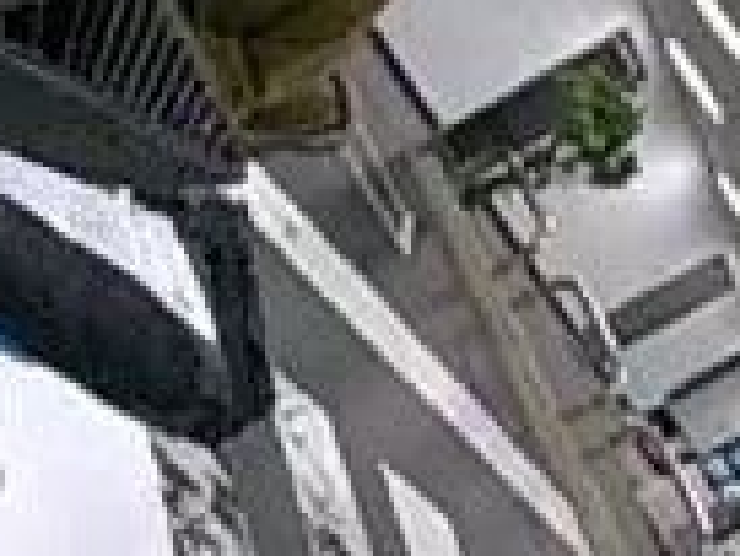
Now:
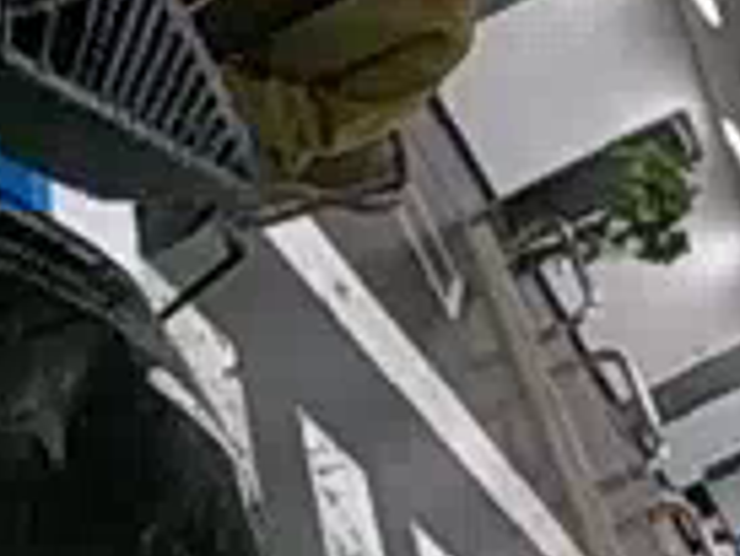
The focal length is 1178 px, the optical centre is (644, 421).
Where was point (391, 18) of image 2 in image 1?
out of view
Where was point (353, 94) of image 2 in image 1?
[289, 39]
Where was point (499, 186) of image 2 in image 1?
[442, 115]
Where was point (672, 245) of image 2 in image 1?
[622, 169]
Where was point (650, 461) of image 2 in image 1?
[611, 387]
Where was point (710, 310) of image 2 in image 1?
[663, 231]
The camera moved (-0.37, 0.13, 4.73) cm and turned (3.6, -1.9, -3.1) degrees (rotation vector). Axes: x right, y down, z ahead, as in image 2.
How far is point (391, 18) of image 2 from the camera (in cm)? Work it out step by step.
Match in image 1: out of view, so can't triangulate
Depth ≈ 201.6 cm
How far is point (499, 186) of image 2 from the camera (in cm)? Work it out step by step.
Match in image 1: (442, 115)
Lens distortion: small
Corrected for the turn = (442, 115) rotated by (-3.6, 1.9, 3.1) degrees = (499, 185)
Disparity in y = 185 − 186 = -1 px, too small to triangulate
Depth ≈ 808.5 cm
